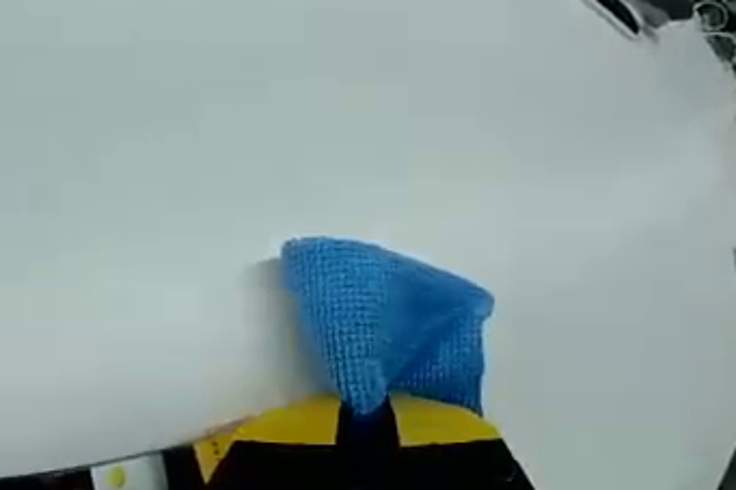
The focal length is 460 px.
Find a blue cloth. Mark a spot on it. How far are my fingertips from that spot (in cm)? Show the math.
Where the fingertips would meet: at (348, 385), depth: about 12.4 cm
Blue cloth: at (393, 324), depth: about 12.2 cm
Ahead = object depth - fingertip depth = 12.2 - 12.4 = -0.2 cm
Right of the fingertips: about 1.2 cm
Down from the fingertips: about -1.9 cm
Total distance = sqrt(ahead^2 + right^2 + down^2) = sqrt((-0.2)^2 + 1.2^2 + (-1.9)^2) = 2.3 cm
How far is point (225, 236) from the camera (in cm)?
14.0
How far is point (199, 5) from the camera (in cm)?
16.9
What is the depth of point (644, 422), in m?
0.207
